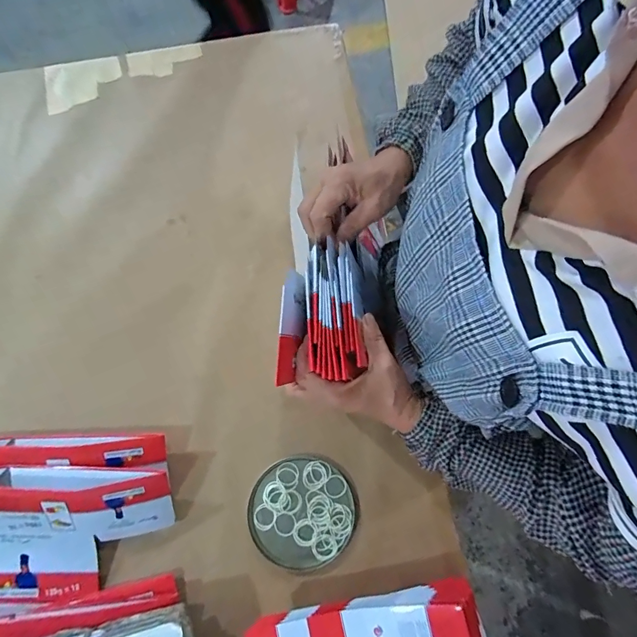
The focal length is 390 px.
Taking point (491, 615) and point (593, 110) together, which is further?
point (491, 615)

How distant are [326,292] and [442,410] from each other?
0.16 metres

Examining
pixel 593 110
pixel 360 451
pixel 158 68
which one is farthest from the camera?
pixel 158 68

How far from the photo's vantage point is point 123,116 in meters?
0.75

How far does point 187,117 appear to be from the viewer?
0.77 m

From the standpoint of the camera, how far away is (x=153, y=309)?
668 millimetres

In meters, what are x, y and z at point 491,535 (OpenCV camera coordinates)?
(0.601, 0.755, 1.370)

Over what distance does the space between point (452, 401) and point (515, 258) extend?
0.14 m

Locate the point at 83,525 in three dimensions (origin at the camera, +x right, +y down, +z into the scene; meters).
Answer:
(-0.348, 0.306, 0.580)

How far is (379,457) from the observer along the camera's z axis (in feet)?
2.19

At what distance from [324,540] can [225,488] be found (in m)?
0.18

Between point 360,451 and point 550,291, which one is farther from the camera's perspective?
point 360,451

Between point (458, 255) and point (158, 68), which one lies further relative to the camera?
point (158, 68)

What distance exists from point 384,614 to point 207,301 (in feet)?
1.75

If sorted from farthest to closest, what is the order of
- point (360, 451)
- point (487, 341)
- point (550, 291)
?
point (360, 451), point (487, 341), point (550, 291)

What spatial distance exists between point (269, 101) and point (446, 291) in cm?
67.5

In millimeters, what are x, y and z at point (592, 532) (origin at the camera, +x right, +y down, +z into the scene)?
(223, 175, 320)

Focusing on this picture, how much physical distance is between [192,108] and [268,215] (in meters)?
0.26

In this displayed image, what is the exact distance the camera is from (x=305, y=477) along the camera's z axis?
0.65 m

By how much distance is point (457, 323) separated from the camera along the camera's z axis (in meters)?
0.28

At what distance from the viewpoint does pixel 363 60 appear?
1631 millimetres

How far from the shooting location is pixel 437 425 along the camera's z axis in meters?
0.38

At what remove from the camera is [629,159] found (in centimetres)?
18.0
